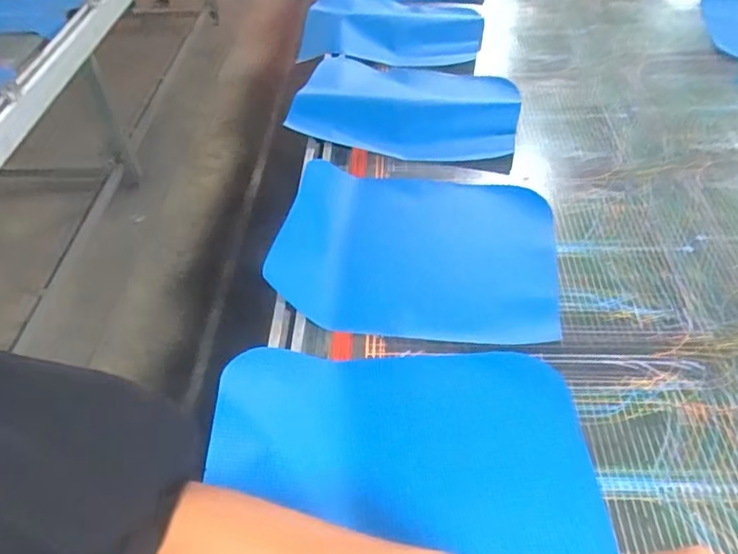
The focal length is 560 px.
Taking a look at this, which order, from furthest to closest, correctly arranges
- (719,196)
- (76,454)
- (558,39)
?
1. (558,39)
2. (719,196)
3. (76,454)

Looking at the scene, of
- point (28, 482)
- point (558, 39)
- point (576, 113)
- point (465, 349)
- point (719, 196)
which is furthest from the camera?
point (558, 39)

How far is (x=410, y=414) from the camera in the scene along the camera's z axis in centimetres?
76.8

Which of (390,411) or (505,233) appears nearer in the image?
(390,411)

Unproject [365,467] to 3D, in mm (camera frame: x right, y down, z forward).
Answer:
(-4, 249, 733)

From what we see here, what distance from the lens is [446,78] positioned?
56.68 inches

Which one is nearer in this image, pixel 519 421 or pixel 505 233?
pixel 519 421

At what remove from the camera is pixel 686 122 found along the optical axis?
1202 millimetres

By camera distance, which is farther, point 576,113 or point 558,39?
point 558,39

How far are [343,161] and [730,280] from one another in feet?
2.414

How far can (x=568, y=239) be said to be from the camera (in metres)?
0.966

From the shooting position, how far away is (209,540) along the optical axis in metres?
0.303

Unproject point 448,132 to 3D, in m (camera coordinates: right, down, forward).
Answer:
(0.170, -0.309, 1.196)

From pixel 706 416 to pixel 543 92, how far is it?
32.93 inches

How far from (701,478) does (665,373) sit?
0.483 feet

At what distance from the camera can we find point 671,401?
0.745 meters

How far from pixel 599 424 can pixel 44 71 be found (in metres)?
1.855

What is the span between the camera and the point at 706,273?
0.893m

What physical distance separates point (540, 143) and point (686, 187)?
11.38 inches

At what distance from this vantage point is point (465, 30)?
1.526 metres

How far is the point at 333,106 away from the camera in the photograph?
119.1cm

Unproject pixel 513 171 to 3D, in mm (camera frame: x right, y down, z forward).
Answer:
(285, -208, 1101)

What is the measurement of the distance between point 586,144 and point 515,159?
169 mm
